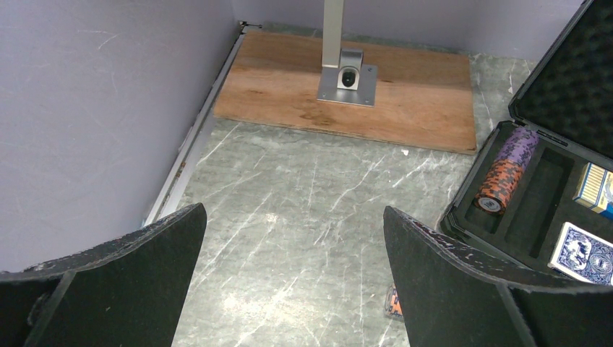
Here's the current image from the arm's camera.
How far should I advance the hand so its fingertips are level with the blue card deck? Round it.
8 cm
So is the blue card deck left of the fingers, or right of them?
right
